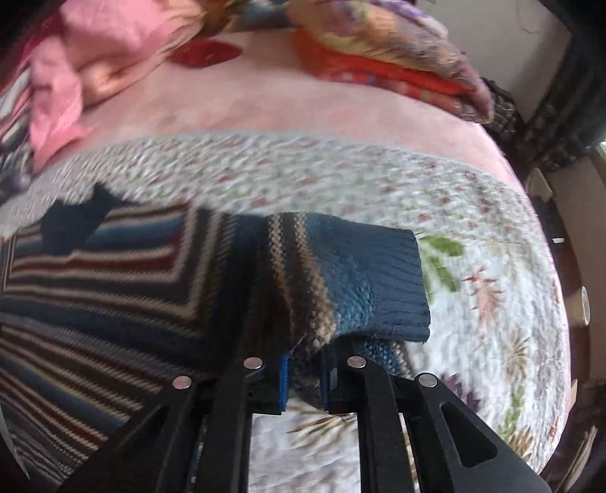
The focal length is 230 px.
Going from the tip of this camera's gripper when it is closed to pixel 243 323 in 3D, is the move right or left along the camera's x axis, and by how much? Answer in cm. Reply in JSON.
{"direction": "left", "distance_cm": 4.9}

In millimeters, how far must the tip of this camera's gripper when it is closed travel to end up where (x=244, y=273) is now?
87

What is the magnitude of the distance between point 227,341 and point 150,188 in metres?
0.212

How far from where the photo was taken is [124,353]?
0.497ft

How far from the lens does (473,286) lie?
0.223 m

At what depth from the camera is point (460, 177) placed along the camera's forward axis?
0.981 feet

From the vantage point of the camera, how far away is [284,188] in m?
0.248

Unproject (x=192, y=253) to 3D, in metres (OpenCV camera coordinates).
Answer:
(-0.103, -0.004, 0.197)

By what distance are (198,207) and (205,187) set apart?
0.095 feet

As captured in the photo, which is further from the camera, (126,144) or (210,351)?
(126,144)

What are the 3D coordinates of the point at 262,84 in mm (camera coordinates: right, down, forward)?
(-80, -342, 358)

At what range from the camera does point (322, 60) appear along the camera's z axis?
1.186ft

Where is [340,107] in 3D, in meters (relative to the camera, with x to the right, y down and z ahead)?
(0.065, -0.264, 0.340)

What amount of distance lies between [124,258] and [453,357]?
1.158 ft

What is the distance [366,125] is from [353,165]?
0.114 m

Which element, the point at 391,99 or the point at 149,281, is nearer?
the point at 149,281

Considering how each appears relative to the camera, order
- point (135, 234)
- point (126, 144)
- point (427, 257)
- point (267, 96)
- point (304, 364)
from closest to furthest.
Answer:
point (304, 364) < point (135, 234) < point (427, 257) < point (126, 144) < point (267, 96)

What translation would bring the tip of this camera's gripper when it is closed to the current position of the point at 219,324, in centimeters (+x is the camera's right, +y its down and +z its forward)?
(-7.0, 1.8, 4.7)

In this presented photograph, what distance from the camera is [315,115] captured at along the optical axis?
319 mm

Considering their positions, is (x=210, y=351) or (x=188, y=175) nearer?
(x=210, y=351)

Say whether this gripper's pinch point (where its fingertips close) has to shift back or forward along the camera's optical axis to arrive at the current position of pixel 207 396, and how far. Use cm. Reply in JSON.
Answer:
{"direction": "back", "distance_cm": 6.6}

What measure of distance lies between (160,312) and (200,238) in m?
0.079

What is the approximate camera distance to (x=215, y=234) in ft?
0.685

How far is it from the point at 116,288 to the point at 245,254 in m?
0.140

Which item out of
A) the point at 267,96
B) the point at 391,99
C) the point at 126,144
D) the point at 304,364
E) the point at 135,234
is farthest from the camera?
the point at 391,99

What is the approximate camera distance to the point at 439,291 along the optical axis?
21.7 centimetres

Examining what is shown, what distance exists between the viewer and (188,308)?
17.7 cm
